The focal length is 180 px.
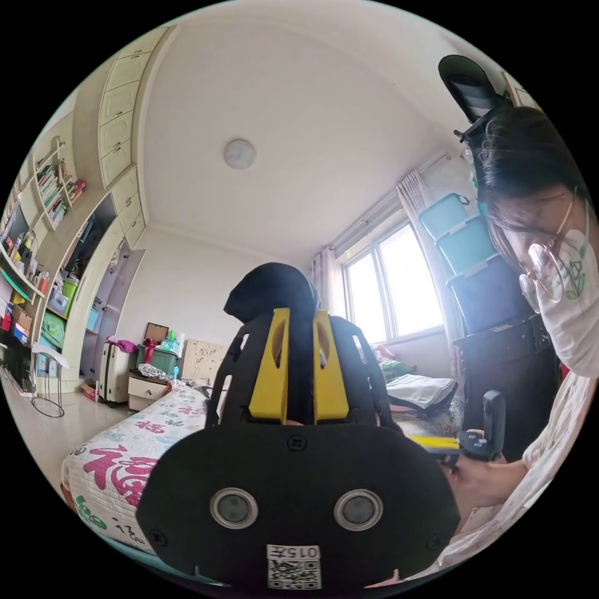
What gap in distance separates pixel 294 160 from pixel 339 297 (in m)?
2.509

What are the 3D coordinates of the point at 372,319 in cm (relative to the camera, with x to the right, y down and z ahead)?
(118.3, 24.3, 289.4)

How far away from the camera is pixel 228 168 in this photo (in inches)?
78.28

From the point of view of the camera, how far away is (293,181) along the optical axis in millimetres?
2345

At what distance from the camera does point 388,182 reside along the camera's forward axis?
91.46 inches

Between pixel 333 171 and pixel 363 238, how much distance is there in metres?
1.379

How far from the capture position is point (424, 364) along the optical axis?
1804 millimetres

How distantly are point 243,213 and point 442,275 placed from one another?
10.689 ft

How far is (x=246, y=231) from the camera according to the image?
3193 millimetres

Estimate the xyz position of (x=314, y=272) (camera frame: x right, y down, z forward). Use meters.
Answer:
(0.214, -0.730, 3.864)

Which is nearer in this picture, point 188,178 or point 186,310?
point 188,178

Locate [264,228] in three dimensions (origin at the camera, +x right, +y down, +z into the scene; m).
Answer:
(-0.775, -1.504, 3.187)

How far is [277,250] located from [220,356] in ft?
8.140

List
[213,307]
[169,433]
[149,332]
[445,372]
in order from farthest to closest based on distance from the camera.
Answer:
1. [213,307]
2. [149,332]
3. [445,372]
4. [169,433]

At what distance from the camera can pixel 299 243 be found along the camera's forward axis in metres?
3.600

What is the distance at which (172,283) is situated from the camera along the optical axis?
265.5 centimetres

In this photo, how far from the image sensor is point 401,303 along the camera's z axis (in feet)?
8.186

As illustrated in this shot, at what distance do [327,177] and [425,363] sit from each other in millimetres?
2994

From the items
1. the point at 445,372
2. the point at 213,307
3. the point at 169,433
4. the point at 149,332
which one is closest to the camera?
the point at 169,433

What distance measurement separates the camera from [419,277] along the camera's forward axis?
89.72 inches

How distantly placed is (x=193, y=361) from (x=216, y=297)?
123.3cm

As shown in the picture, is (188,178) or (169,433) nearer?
(169,433)

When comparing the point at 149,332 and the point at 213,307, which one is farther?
the point at 213,307
